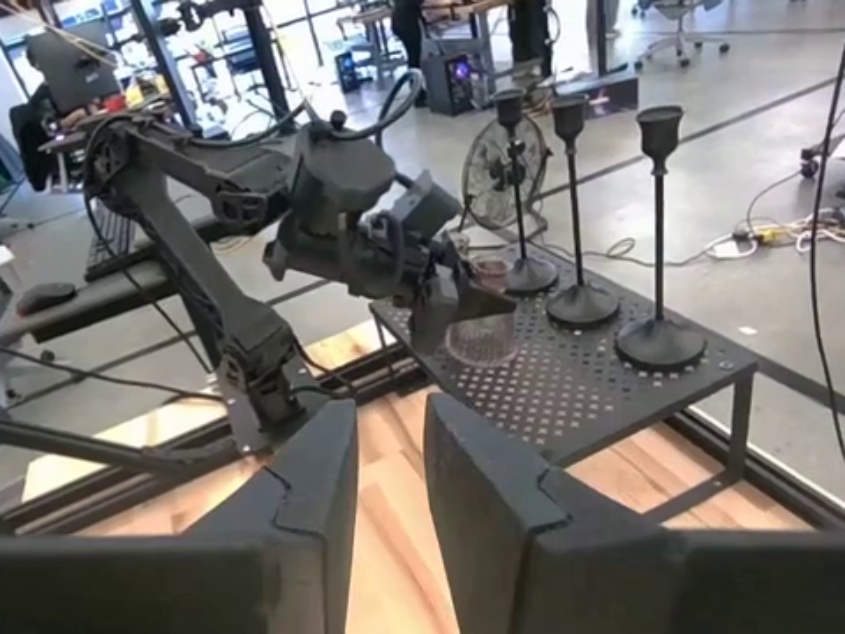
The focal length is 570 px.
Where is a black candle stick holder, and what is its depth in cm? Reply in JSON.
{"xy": [659, 344], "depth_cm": 48.1}
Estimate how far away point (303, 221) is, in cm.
45.1
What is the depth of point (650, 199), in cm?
283.3
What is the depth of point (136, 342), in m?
2.927
